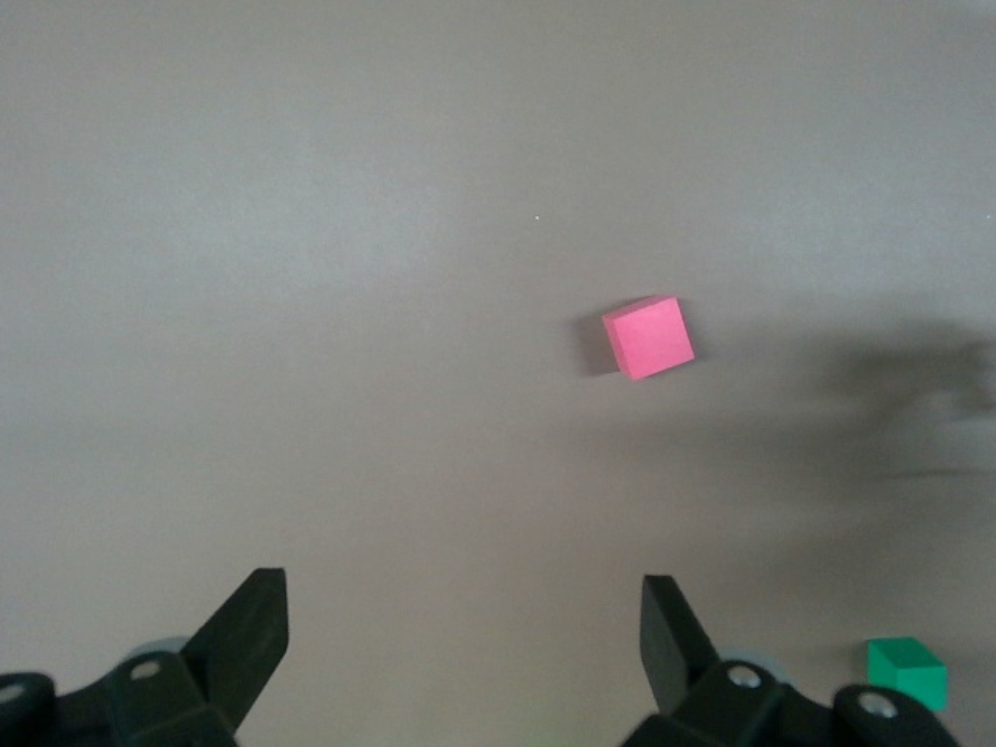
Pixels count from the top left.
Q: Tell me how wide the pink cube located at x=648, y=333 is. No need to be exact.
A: Roughly 0.06 m
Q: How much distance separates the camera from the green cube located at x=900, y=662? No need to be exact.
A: Roughly 0.62 m
